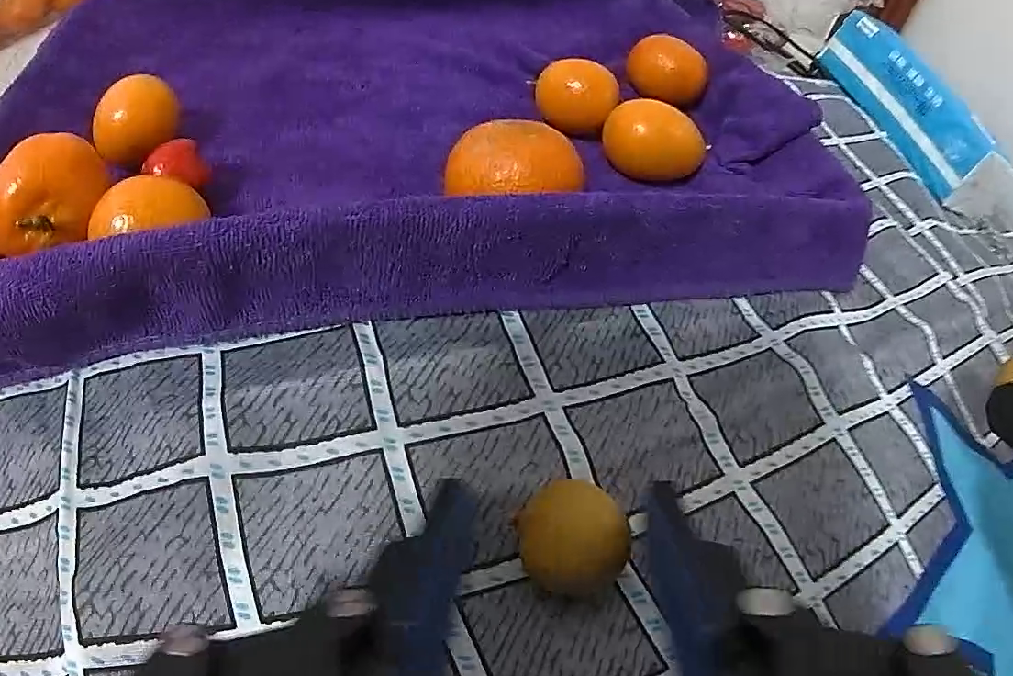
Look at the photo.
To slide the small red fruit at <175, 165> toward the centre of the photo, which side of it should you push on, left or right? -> left
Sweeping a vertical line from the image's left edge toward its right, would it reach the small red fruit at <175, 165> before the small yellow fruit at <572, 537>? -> yes
